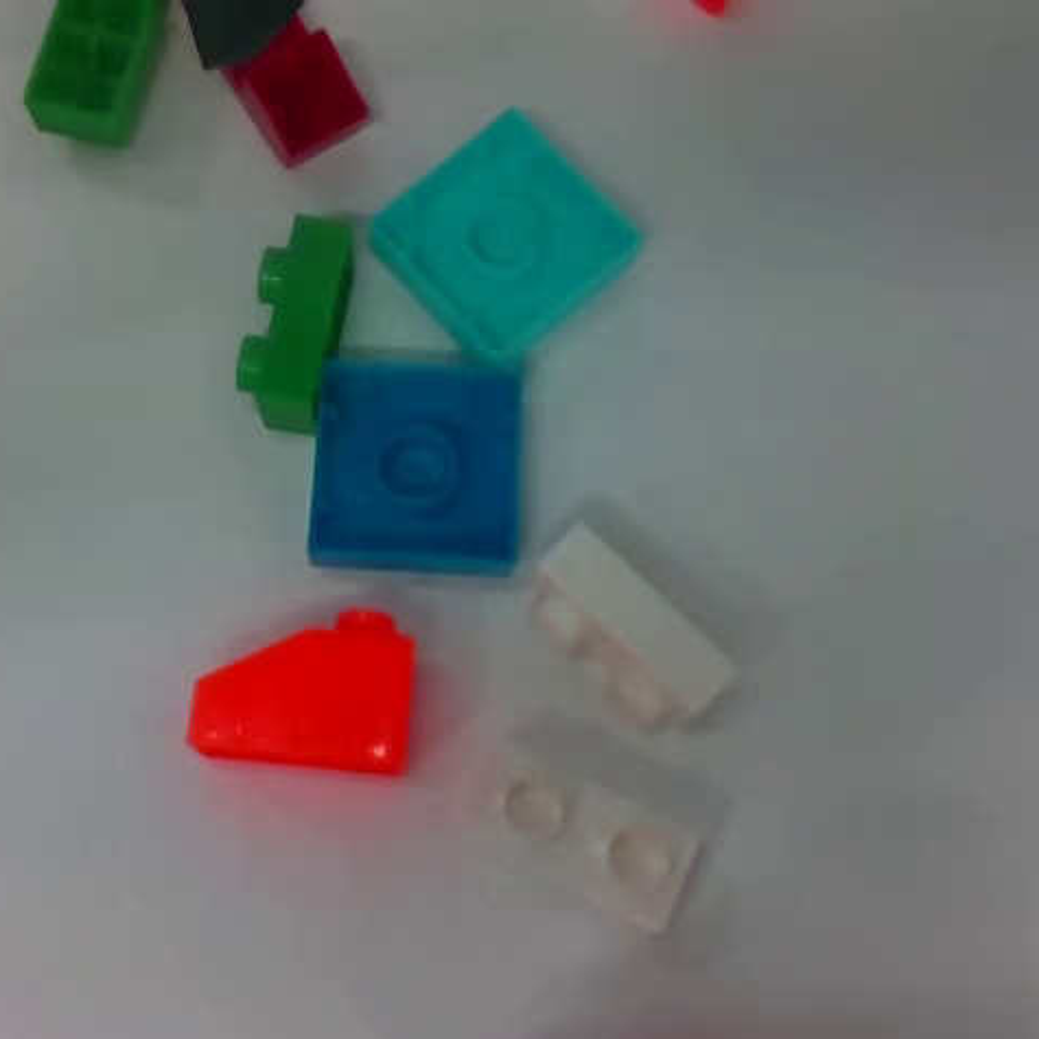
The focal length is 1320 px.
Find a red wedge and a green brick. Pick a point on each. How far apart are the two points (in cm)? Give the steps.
Red wedge: at (307, 701), depth: about 19.2 cm
Green brick: at (298, 322), depth: about 20.9 cm
Difference across the image: about 5.8 cm
Depth difference = 20.9 - 19.2 = 1.7 cm
Straight-line distance = sqrt(difference across the image^2 + depth difference^2) = sqrt(5.8^2 + 1.7^2) = 6.0 cm
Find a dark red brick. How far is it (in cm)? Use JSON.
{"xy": [300, 92], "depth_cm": 23.0}
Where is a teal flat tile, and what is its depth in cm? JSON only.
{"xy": [508, 232], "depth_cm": 21.9}
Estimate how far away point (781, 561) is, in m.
0.21
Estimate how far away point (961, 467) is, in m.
0.21
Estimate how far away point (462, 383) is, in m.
0.21
